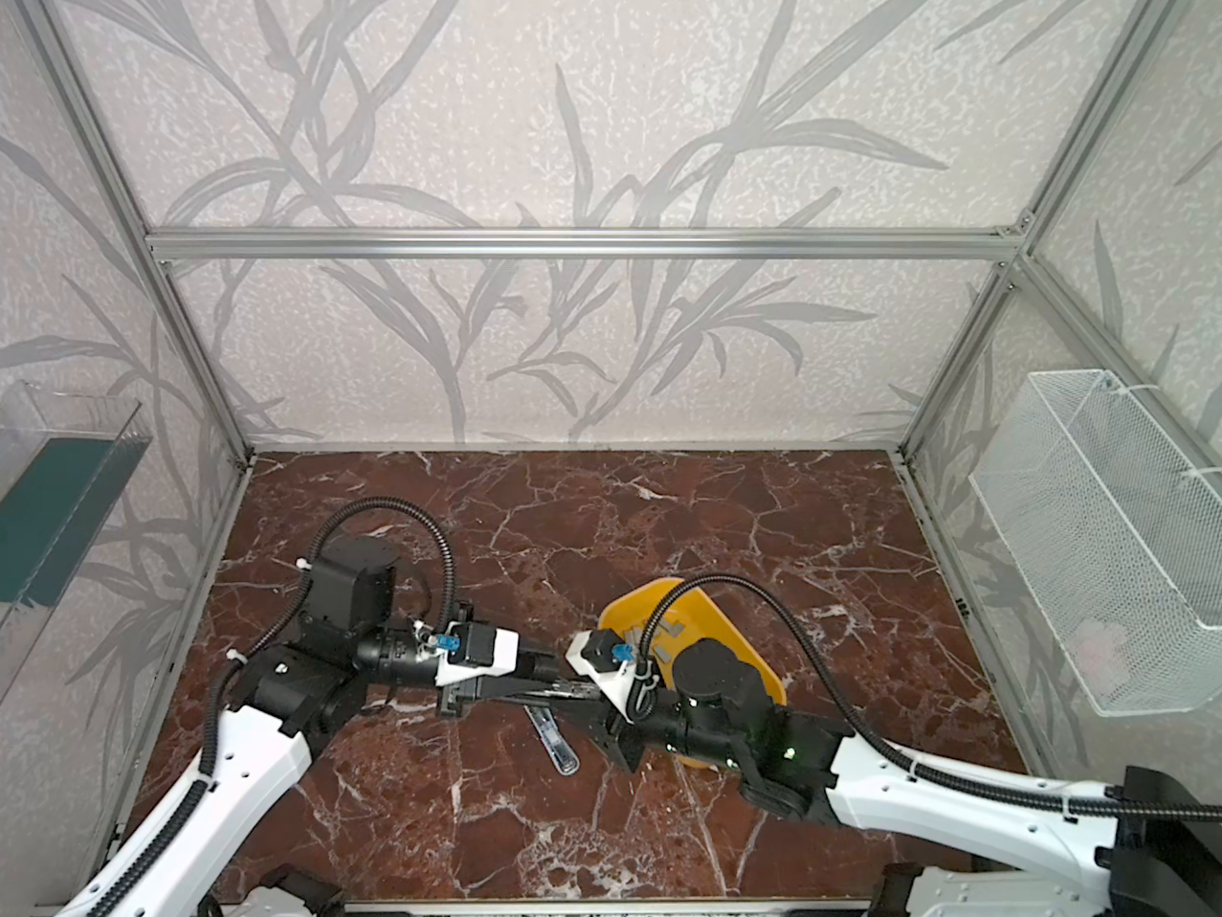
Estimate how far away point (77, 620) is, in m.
0.86
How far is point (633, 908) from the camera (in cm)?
78.6
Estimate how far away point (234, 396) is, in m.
1.19
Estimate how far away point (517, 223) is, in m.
0.97
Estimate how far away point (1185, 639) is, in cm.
61.8
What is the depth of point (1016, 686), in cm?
101.1
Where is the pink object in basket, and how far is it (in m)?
(1102, 649), 0.745 m
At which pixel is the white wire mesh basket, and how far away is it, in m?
(1172, 628), 0.623 m
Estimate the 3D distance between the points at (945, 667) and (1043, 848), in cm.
56.9
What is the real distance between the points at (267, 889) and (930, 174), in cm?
112.6
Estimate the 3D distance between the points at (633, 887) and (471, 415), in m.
0.77
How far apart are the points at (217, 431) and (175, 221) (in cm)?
35.3
